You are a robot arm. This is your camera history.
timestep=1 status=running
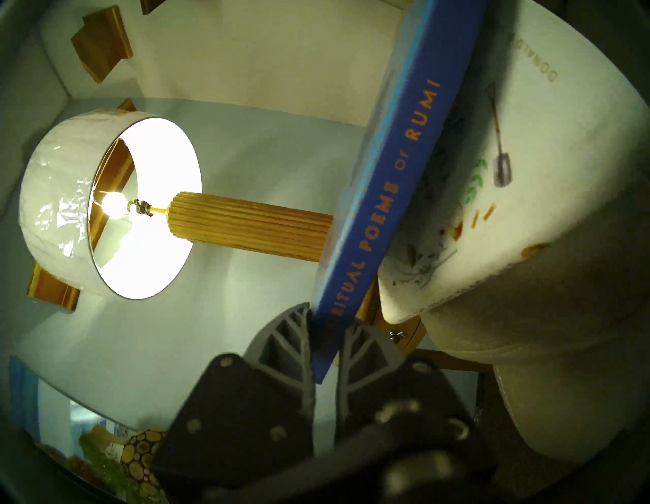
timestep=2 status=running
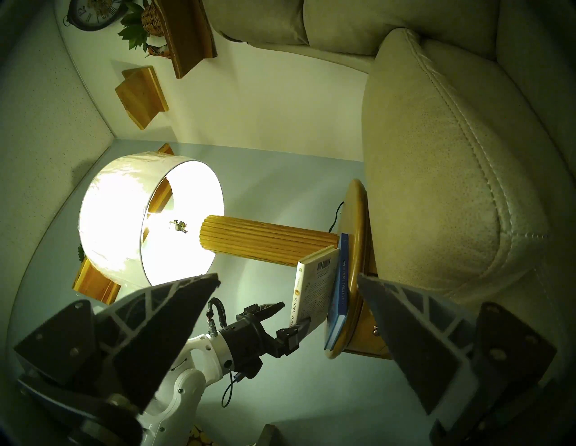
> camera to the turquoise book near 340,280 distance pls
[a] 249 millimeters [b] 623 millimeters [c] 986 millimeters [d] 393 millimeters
[d]
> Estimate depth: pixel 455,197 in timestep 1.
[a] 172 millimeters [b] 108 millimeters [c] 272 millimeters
[b]
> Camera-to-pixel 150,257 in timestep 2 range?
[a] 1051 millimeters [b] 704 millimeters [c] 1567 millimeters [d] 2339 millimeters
[a]
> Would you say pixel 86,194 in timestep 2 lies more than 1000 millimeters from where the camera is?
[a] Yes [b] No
[b]
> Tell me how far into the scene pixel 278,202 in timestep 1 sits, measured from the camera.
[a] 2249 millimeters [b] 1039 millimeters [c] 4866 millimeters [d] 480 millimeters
[b]
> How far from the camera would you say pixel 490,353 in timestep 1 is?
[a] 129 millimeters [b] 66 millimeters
[a]
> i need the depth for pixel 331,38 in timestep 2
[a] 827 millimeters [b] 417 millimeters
[b]
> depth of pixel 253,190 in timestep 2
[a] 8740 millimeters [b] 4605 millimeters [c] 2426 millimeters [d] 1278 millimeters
[d]
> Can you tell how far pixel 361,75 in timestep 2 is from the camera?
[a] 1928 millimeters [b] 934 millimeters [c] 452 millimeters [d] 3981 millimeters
[b]
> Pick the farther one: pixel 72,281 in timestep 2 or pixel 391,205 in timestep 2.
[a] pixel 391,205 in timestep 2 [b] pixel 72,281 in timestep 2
[b]
